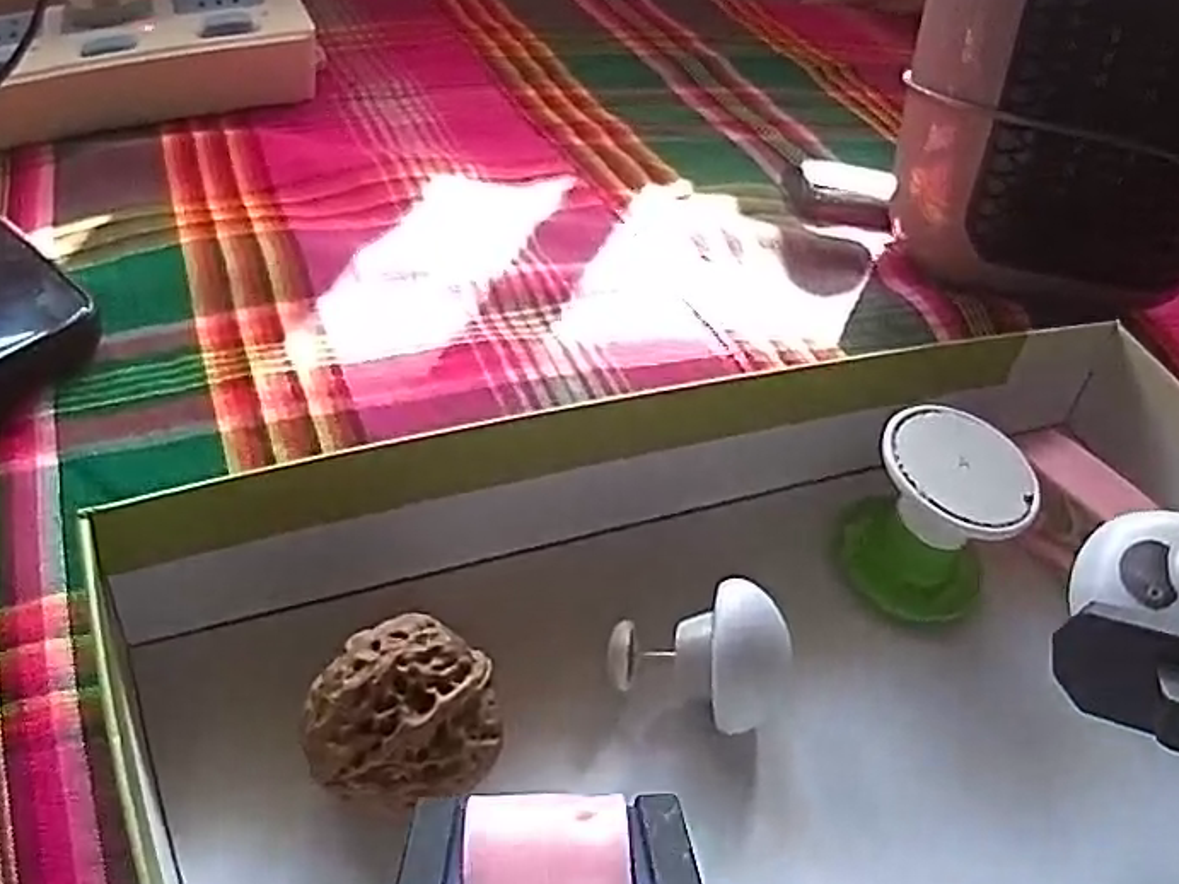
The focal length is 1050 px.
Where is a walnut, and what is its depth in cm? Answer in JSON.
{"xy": [400, 709], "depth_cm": 14.9}
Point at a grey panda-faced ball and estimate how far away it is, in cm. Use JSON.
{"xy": [1178, 572], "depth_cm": 15.2}
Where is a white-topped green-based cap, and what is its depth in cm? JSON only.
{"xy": [954, 495], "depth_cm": 18.5}
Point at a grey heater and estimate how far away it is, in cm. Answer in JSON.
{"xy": [1077, 87], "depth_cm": 24.0}
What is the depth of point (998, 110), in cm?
24.6
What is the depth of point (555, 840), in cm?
10.9
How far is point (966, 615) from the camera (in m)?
0.208
